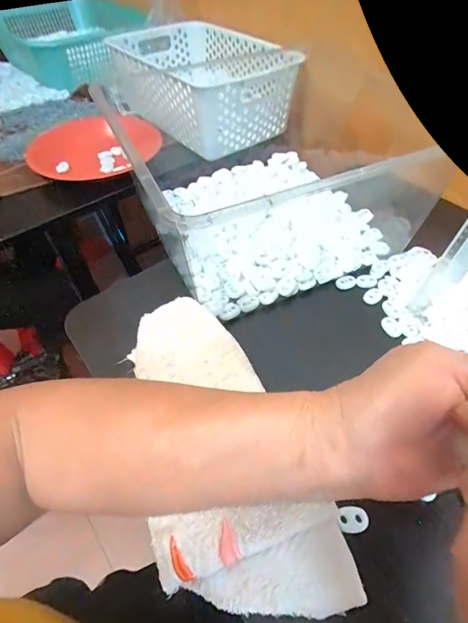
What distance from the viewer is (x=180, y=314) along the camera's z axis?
0.303 meters

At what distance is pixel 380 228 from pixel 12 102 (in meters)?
0.835

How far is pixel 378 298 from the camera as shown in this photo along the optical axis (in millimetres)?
365

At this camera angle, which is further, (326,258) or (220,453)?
(326,258)

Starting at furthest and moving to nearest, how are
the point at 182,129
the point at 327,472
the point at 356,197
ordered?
the point at 182,129 > the point at 356,197 > the point at 327,472

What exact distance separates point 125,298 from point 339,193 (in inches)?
12.16

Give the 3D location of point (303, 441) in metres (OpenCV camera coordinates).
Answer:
(0.036, 0.068, 0.182)

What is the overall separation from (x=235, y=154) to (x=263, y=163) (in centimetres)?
7.4

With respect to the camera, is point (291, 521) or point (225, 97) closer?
point (291, 521)

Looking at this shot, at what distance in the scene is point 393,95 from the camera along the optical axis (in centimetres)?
60.1

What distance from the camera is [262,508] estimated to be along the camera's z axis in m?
0.223

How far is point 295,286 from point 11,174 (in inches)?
17.48

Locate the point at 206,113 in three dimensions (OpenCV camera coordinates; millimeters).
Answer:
(-39, -279, 488)

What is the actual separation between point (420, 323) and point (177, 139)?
1.600 ft

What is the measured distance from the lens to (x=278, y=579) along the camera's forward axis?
208 millimetres

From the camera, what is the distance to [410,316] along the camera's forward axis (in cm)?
34.5

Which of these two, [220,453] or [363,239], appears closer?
[220,453]

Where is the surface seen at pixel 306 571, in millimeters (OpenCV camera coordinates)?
(44, 156, 208)

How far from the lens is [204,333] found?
292mm

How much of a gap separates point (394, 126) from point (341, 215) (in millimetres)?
340

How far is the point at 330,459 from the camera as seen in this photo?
175 mm

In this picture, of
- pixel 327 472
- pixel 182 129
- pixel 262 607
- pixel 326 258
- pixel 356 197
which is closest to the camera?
pixel 327 472

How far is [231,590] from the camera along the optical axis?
8.27 inches
